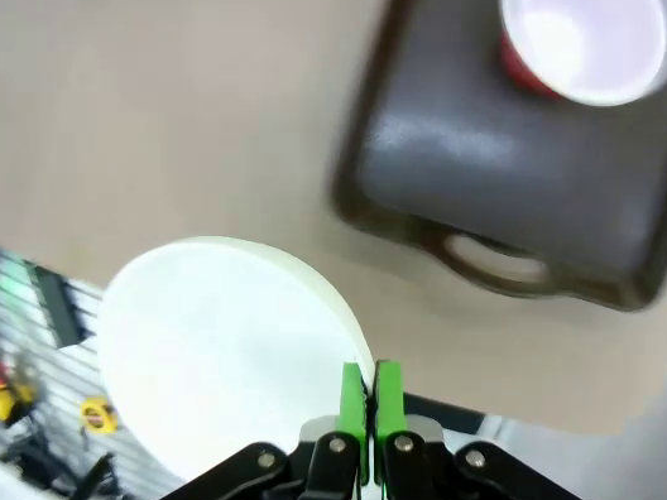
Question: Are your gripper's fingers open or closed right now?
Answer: Closed or nearly closed

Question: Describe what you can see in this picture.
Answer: A gripper is at the edge of a round white dish-like object near a beige surface, where a dark rectangular pan with a handle has a cup on it.

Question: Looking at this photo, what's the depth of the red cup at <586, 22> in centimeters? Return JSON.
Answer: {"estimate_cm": 20.9}

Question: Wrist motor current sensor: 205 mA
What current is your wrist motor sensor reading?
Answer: My wrist motor current sensor reads 205 mA.

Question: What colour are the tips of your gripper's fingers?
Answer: Bright green

